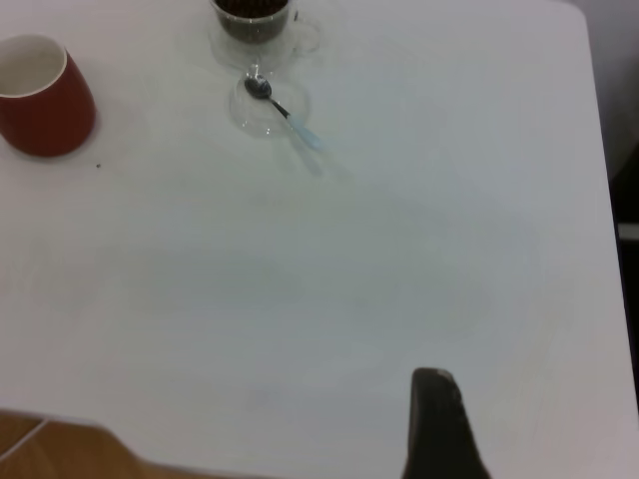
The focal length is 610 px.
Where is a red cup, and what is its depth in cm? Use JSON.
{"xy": [47, 107], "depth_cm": 54.4}
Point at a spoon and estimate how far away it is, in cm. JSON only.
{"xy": [256, 84], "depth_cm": 65.5}
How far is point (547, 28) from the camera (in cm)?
71.9
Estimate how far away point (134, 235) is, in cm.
56.5
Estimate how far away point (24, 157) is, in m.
0.596
